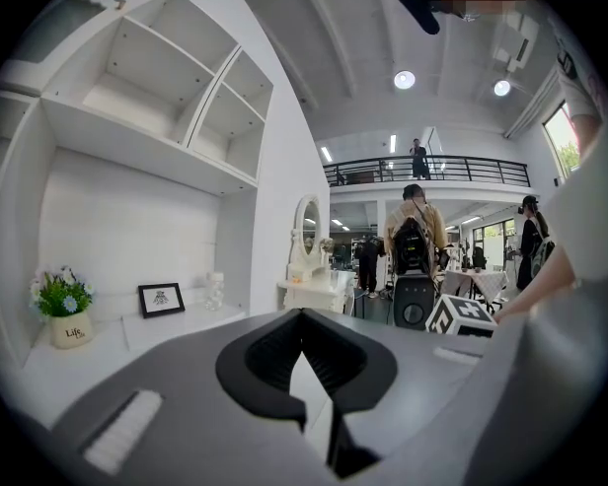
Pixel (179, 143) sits 0.28 meters from the camera.
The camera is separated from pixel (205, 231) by 0.59 meters.
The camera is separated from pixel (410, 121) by 3.31 meters.
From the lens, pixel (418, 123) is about 3.24 meters away.
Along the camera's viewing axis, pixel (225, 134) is 0.58 meters out.
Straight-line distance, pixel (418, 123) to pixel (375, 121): 1.46 meters.
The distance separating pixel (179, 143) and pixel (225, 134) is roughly 0.40 meters.
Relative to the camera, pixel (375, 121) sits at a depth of 3.69 meters.
